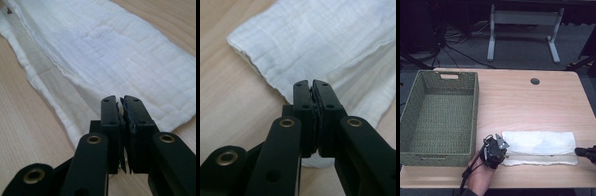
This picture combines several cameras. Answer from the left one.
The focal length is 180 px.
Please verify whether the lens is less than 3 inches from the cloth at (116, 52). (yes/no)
No

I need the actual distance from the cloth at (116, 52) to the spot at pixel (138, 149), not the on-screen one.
5.3 inches

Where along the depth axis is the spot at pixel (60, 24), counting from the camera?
9.1 inches

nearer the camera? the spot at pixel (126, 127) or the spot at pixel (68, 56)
The spot at pixel (126, 127)

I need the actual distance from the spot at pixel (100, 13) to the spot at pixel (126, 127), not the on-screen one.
7.5 inches

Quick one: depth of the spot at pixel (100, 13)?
8.9 inches

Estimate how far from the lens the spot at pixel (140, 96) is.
6.2 inches

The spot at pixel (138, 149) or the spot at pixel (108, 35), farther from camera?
The spot at pixel (108, 35)

